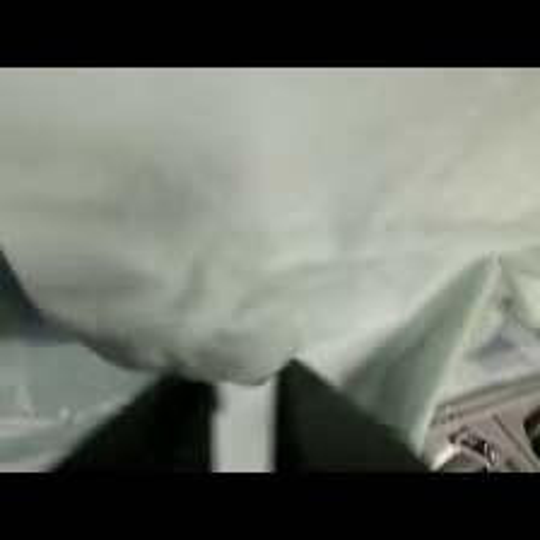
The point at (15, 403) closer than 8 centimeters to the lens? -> Nope
